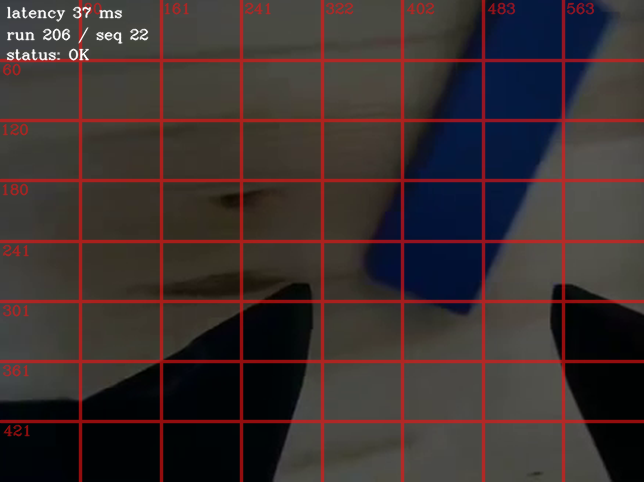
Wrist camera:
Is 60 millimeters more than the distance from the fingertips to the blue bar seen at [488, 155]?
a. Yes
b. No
a
